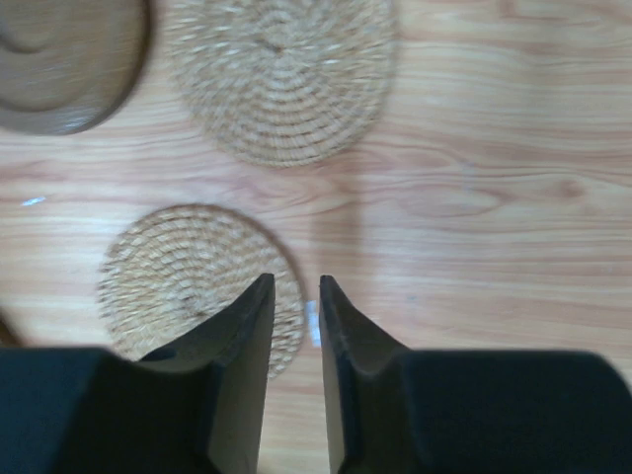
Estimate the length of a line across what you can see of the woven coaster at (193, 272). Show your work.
Physical size ≈ 10.8 cm
Edges: (101, 273), (304, 300)
Apparent size = √((304 - 101)² + (300 - 273)²) = 205 px
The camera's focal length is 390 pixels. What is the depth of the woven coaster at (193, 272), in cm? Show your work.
Distance = focal length · physical size / apparent size = 390 · 10.8 / 205 = 20.5 cm
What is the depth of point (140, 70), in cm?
17.0
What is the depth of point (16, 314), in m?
0.212
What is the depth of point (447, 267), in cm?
18.5
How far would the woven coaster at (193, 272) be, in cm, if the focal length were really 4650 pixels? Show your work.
Distance = focal length · physical size / apparent size = 4650 · 10.8 / 205 = 245.0 cm
